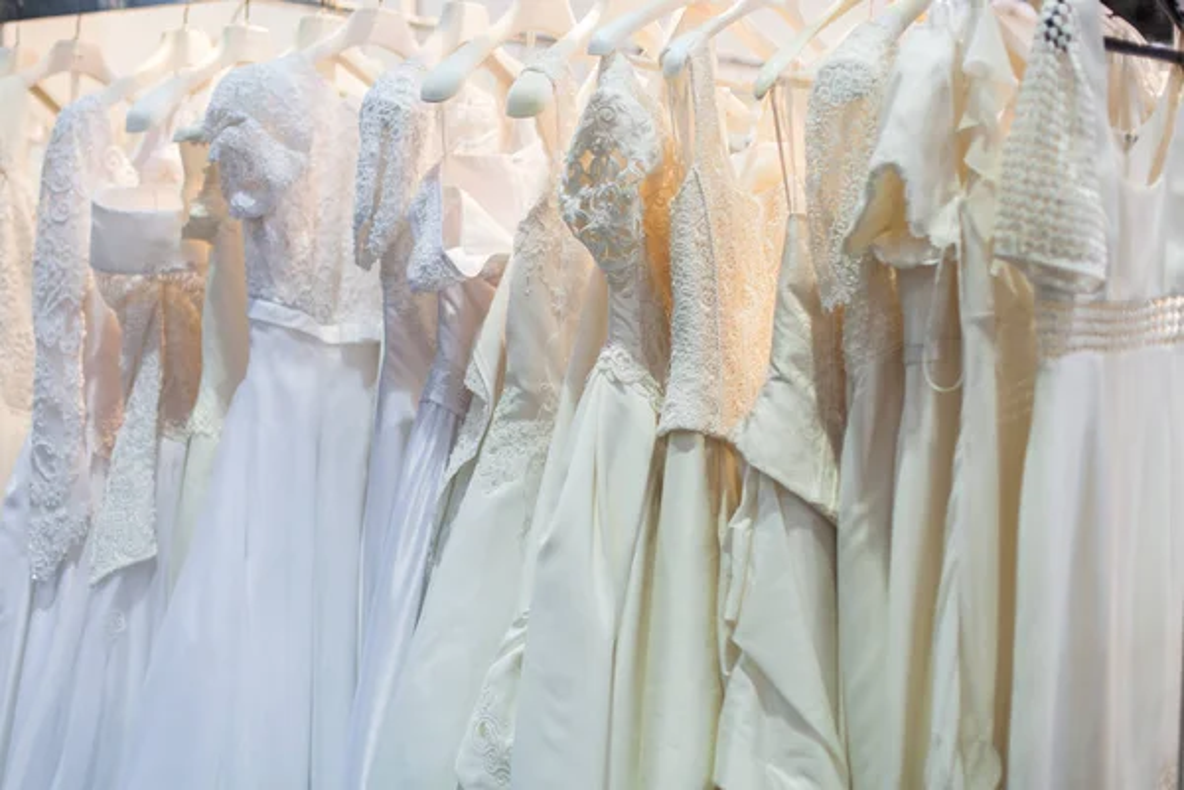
Can you see whether the lace sleeve at <62, 344> or the beaded bodice at <713, 275> is farther from the camera? Answer in a sentence.
The lace sleeve is deeper.
I'd like the distance from the camera to the white hanger at <72, 60>. (in metres) Round it. Answer in a sentence.
That's 3.6 metres.
How long is the lace sleeve at <62, 344> from one end to the other? (in metres) Round it. Tell me briefly.
Around 0.7 metres, longest side.
What's the physical length of the beaded bodice at <713, 275>? (in metres) Round it. Tell me briefly.
Best guess, 0.4 metres.
Give me the depth of the wedding dress at <865, 376>. (in metres) Round it. Tell me briefly.
Roughly 2.6 metres.
